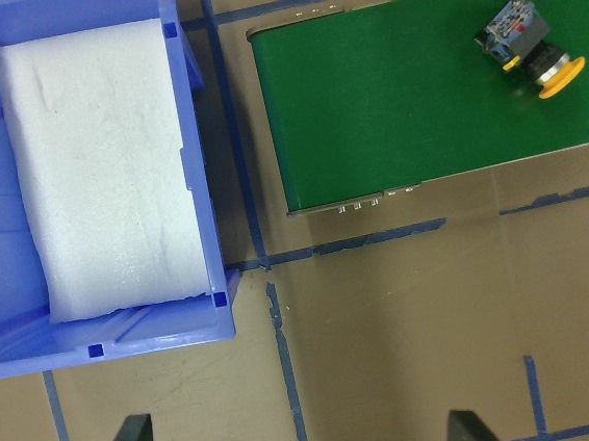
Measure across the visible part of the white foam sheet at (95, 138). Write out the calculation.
True size ~ 25.5 cm
Edges: (75, 33), (128, 307)
Size in the image = sqrt((128 - 75)**2 + (307 - 33)**2) = 279 px
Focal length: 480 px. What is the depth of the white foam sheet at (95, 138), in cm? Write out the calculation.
Distance from the camera = focal length * true size / size in the image = 480 * 25.5 / 279 = 43.9 cm
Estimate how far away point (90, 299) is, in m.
0.452
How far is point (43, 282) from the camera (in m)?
0.461
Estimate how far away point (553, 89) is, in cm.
38.5
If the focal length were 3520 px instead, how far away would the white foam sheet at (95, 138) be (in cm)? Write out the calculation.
Distance from the camera = focal length * true size / size in the image = 3520 * 25.5 / 279 = 321.7 cm
